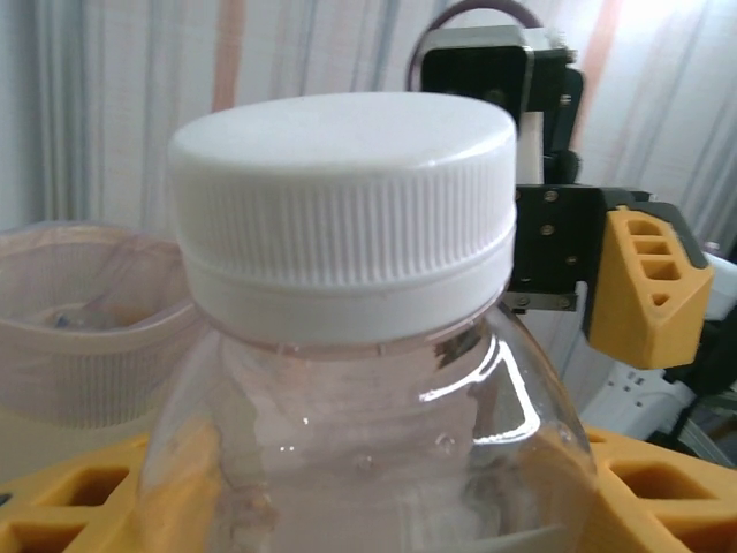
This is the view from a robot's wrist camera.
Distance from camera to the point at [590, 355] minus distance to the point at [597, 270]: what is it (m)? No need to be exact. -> about 0.58 m
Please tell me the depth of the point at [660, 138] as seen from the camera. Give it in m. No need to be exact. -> about 0.66 m
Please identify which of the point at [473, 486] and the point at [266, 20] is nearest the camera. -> the point at [473, 486]
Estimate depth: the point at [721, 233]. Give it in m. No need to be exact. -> about 0.67 m
